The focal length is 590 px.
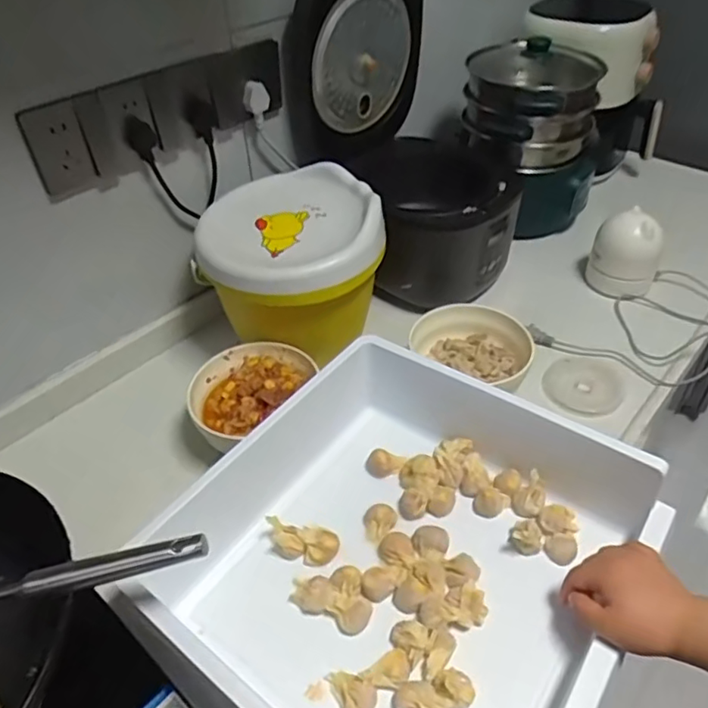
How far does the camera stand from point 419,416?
720 millimetres

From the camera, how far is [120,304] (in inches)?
31.30

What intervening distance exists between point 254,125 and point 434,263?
0.315 m

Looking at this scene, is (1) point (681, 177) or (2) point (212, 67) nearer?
(2) point (212, 67)

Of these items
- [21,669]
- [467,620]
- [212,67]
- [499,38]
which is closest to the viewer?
[21,669]

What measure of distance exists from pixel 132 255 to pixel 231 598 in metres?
0.443

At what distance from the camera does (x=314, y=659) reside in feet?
2.229

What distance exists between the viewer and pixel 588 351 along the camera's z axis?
835 millimetres

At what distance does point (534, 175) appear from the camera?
990 mm

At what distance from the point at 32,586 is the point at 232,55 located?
2.061 feet

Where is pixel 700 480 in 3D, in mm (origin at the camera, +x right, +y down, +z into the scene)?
(1025, 374, 1724)

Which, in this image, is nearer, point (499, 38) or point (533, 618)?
point (533, 618)

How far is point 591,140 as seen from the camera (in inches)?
39.37

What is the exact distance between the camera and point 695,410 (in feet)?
5.714

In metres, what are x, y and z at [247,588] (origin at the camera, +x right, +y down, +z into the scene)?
(-0.120, 0.266, 0.675)

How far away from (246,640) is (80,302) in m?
0.462

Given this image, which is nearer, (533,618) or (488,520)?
(533,618)

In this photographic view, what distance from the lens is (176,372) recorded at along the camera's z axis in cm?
80.8

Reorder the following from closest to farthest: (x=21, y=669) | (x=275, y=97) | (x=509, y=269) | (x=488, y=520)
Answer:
(x=21, y=669)
(x=488, y=520)
(x=275, y=97)
(x=509, y=269)

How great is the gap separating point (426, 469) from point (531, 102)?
60.4cm

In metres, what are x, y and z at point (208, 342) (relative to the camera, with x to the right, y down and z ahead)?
(-0.215, -0.017, 0.877)

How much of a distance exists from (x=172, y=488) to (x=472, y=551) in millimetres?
355

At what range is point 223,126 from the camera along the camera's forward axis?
2.553 ft
